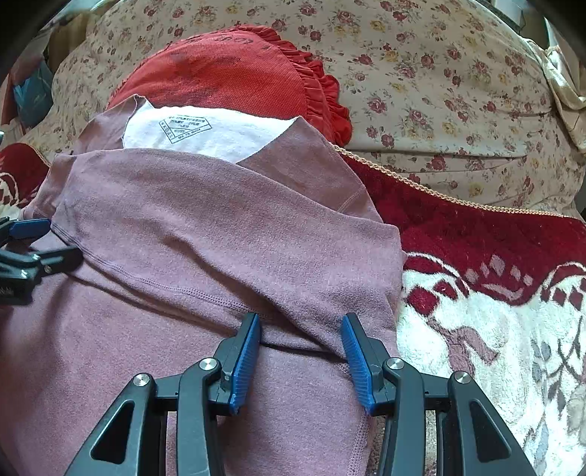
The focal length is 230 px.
What distance separates point <377, 146> from the camera (cm)?
=> Somewhere near 28.9 cm.
How far is point <475, 294> located from point <255, 447> (cm)?
=> They're about 23.1 cm apart.
Measure how far point <449, 112> and point <371, 269> are from each other. Measure in cm.
=> Close to 33.4 cm.
Please tell me the depth of point <427, 161> as seen from the camera. Measure in cm.
=> Looks like 28.7 cm.
